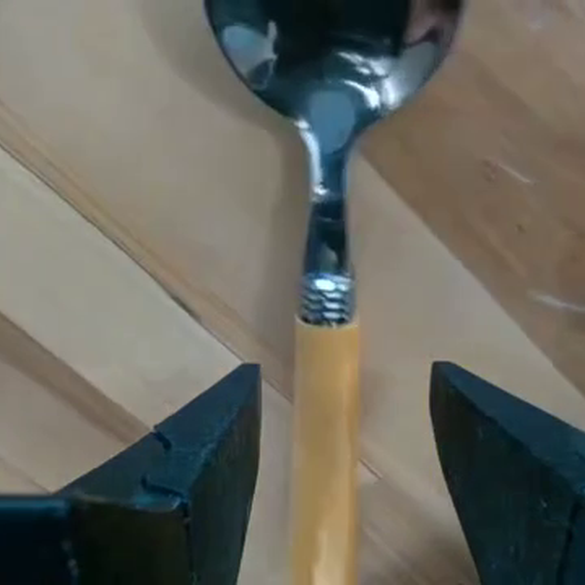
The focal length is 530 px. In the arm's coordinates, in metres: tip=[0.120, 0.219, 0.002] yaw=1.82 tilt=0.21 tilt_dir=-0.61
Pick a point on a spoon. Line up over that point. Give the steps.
Spoon: pixel (333, 57)
Where the gripper would land: (356, 358)
Error right in the image ~ -0.007 m
Error up in the image ~ 0.061 m
Image right, in the arm's axes = (cos(yaw), sin(yaw)) = (cos(1.82), sin(1.82)) = (-0.247, 0.969)
Image up, in the arm's axes = (-sin(yaw), cos(yaw)) = (-0.969, -0.247)
Move = error right * image right + error up * image up = -0.007 * (-0.247, 0.969) + 0.061 * (-0.969, -0.247) = (-0.057, -0.022) m
Goal = tip + move = (0.120, 0.219) + (-0.057, -0.022) = (0.063, 0.197) m
Distance to move = sqrt((-0.057)**2 + (-0.022)**2) = 0.061 m
Lined up already (within 0.02 m)? 0.061 >= 0.02, so no
